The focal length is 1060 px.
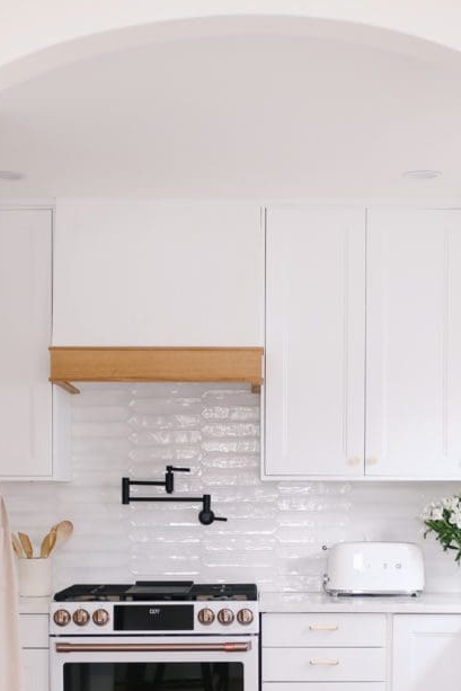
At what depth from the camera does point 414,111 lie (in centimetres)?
332

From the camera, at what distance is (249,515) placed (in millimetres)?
4613

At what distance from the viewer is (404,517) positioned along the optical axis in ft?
15.1

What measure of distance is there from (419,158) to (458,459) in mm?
1246

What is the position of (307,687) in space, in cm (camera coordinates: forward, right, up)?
(404, 30, -133)

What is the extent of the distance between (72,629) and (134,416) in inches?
39.9

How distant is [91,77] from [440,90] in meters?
1.00

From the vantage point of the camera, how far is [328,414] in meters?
4.34

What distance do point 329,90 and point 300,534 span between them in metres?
2.13

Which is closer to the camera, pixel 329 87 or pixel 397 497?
pixel 329 87

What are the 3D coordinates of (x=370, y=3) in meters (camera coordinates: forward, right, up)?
(2.28, 0.29, 0.71)

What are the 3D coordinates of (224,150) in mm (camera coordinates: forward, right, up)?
(3792, -19, 684)

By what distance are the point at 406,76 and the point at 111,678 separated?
2.47 meters

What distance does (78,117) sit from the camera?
3.42m

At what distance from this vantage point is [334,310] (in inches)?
173

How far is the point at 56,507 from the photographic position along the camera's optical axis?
459cm

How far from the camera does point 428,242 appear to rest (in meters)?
4.39

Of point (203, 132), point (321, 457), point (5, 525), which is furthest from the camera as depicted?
point (321, 457)

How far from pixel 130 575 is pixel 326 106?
226 centimetres

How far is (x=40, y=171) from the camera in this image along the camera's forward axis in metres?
4.03

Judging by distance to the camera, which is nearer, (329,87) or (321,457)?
(329,87)

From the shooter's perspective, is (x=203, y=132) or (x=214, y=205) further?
(x=214, y=205)

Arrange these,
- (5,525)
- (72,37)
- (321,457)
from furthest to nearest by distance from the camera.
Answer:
(321,457) → (5,525) → (72,37)
